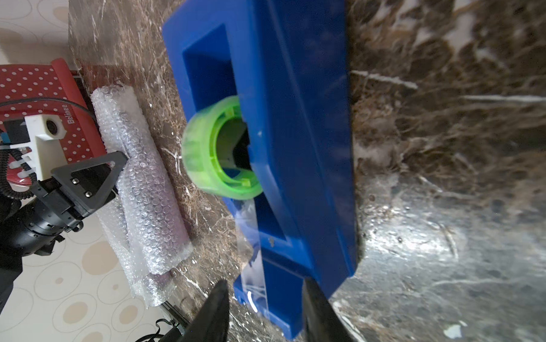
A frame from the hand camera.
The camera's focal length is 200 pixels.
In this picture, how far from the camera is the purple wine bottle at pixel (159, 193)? Around 29.3 cm
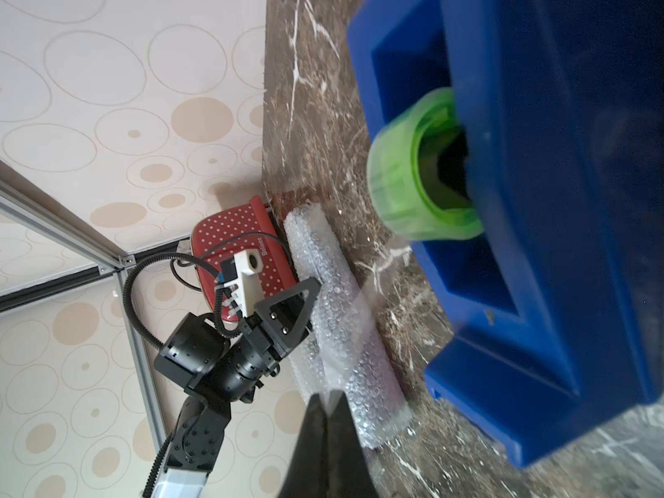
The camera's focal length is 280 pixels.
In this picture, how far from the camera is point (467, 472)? Around 24.5 cm
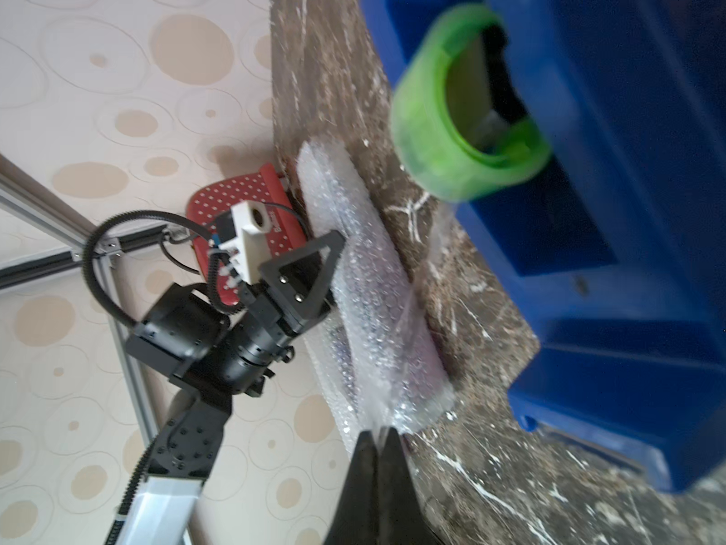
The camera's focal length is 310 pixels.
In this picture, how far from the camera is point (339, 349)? Around 46.4 cm
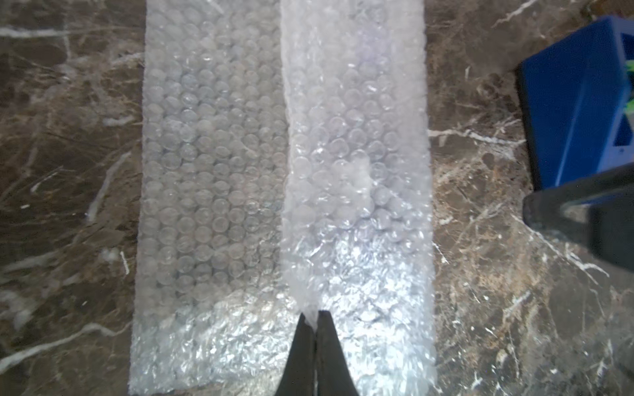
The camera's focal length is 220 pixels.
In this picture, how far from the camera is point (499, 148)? Around 22.5 cm
